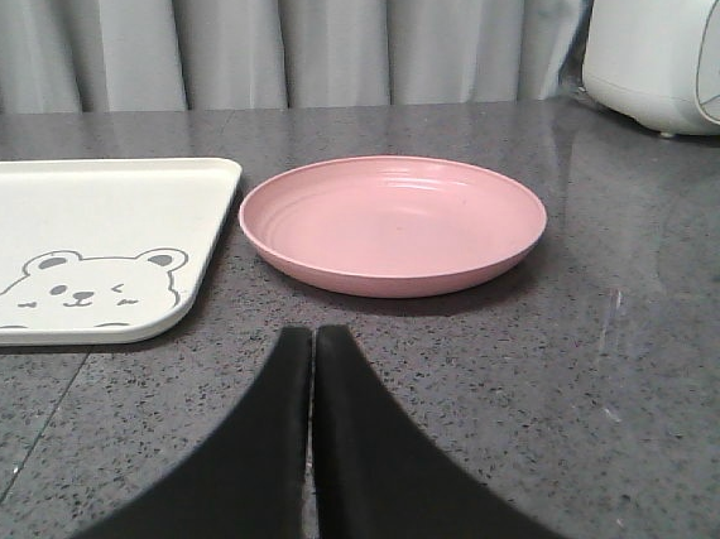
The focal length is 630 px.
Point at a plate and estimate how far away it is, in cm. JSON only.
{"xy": [370, 226], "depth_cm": 44.0}
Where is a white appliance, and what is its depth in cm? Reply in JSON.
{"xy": [651, 66], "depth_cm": 58.8}
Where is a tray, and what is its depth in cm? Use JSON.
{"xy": [36, 251], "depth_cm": 42.4}
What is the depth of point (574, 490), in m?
0.237
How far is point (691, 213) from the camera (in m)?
0.457
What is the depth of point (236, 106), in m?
0.801
